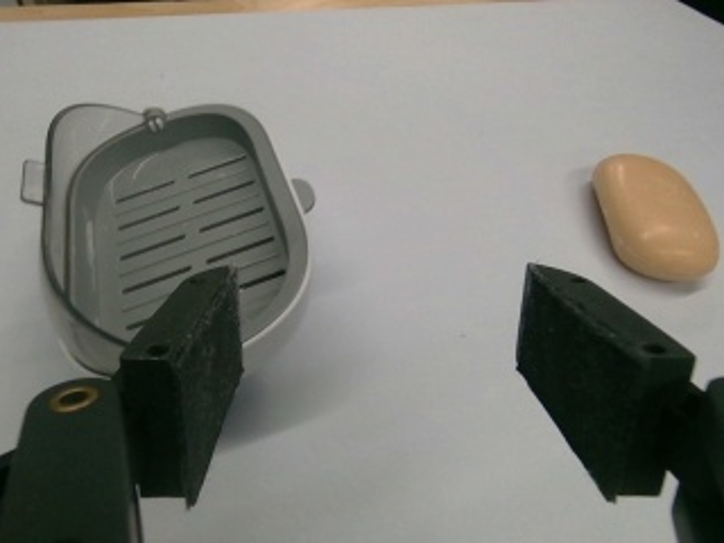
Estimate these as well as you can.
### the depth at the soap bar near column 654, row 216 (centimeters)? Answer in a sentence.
Looking through the camera, the soap bar near column 654, row 216 is about 26.3 centimeters away.

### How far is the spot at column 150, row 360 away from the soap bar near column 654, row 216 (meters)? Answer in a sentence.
The segment joining the spot at column 150, row 360 and the soap bar near column 654, row 216 has a length of 0.270 meters.

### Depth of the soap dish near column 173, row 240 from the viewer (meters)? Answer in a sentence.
The soap dish near column 173, row 240 lies at roughly 0.183 meters from the camera.

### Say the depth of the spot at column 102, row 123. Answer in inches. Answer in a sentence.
The distance between the lens and the spot at column 102, row 123 is 7.8 inches.

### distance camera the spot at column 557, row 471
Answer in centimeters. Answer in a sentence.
The z-distance from the camera to the spot at column 557, row 471 is 18.6 centimeters.

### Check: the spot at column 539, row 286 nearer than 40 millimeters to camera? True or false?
false

